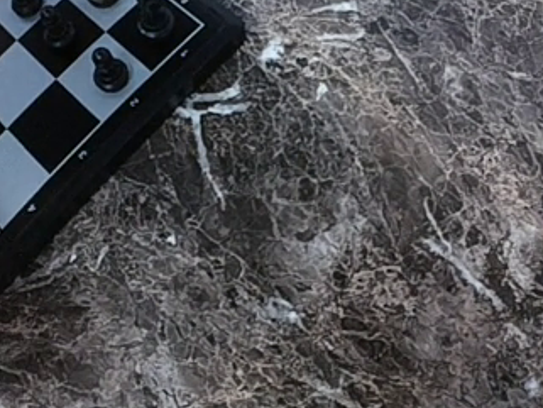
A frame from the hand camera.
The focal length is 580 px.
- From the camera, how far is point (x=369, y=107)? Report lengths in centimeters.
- 26.4 centimeters
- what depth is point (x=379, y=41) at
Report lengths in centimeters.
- 27.3 centimeters
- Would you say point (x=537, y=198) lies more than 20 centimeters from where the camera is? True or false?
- true
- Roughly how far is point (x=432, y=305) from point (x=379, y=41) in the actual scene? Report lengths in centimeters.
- 12.9 centimeters
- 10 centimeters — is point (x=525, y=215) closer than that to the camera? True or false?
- false
